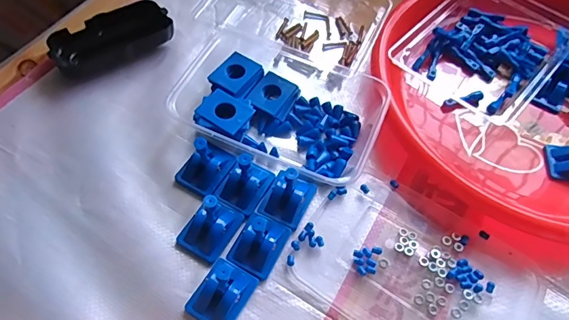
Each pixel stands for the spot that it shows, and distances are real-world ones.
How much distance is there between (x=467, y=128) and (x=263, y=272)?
0.755ft

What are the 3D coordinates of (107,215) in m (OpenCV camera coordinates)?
(-0.135, 0.043, 0.338)

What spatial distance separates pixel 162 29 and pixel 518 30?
361mm

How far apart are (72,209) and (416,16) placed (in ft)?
1.162

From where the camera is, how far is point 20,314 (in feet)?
0.960

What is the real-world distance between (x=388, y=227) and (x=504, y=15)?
281 mm

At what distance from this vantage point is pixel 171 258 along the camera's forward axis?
1.056 feet

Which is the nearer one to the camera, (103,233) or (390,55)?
(103,233)

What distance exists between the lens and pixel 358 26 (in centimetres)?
47.0

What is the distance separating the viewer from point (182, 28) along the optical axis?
0.453 m

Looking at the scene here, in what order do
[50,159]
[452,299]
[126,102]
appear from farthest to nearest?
[126,102], [50,159], [452,299]

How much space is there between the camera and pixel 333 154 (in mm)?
372

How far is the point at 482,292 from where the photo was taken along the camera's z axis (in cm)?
31.8

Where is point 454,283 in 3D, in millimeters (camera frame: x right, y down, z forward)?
(123, 89, 320)

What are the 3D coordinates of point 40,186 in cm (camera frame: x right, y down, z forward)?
(-19.1, 2.0, 34.7)

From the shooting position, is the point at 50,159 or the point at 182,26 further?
the point at 182,26

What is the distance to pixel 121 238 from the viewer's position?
12.90 inches

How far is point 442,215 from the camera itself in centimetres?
35.4

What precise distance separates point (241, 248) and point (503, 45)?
332mm

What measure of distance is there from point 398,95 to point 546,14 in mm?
190

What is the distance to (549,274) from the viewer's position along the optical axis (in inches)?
13.11

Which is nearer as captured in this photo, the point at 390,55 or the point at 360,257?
the point at 360,257

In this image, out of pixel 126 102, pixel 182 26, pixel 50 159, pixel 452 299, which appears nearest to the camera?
pixel 452 299
